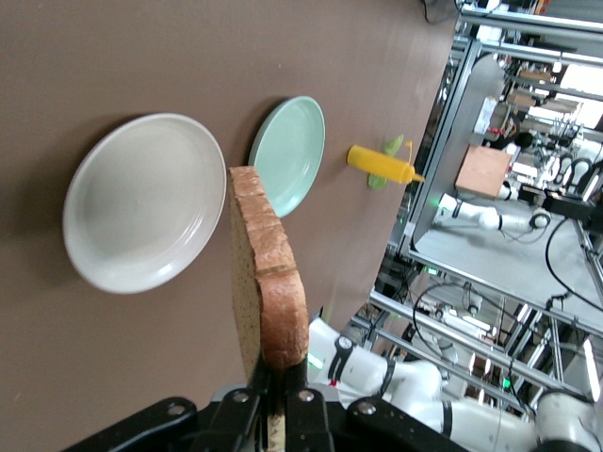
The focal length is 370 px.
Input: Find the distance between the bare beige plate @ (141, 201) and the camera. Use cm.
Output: ~39.0 cm.
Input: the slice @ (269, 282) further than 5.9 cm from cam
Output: Yes.
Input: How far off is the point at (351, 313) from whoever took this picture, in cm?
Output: ~153.7 cm.
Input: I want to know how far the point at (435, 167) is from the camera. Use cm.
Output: ~205.5 cm.
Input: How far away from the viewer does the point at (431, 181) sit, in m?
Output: ~2.096 m.
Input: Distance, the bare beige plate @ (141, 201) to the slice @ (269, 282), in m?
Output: ~0.304 m.
